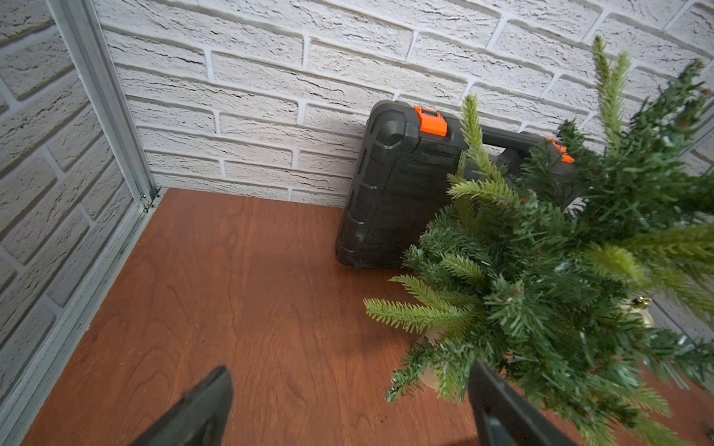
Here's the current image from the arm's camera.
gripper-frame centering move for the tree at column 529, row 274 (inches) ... 6.3 to the right, 1.8 down
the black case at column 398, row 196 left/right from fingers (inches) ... 2.6 to the right
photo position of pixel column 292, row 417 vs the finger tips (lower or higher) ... lower
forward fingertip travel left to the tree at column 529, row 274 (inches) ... 4.7
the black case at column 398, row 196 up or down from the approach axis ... down
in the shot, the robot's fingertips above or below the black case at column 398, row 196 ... below
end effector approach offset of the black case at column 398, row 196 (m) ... 0.277
